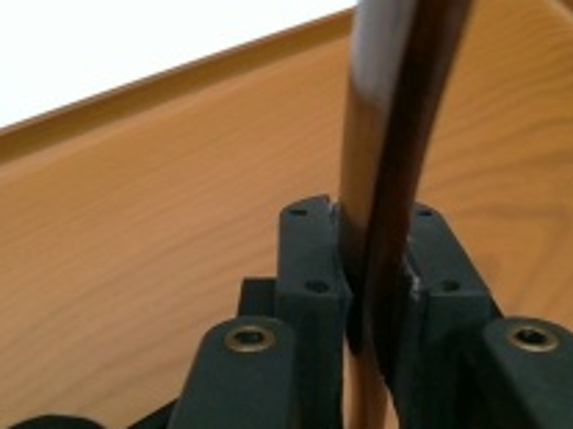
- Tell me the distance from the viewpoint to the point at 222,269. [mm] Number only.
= 221
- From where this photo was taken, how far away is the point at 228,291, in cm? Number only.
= 21.6
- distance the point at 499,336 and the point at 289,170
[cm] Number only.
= 18.4
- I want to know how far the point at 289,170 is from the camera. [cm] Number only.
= 25.1
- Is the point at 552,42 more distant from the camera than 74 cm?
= No.
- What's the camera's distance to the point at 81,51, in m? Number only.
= 0.270
